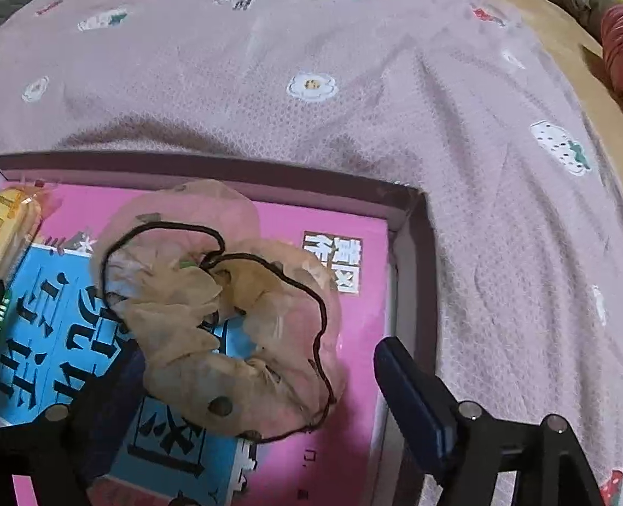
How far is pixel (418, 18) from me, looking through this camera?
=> roughly 0.316 m
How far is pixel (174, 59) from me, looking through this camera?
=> roughly 0.238 m
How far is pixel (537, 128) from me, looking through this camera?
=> roughly 0.245 m
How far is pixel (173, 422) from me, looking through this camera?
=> roughly 0.132 m
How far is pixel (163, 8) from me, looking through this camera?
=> roughly 0.294 m
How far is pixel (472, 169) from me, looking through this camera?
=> roughly 0.207 m
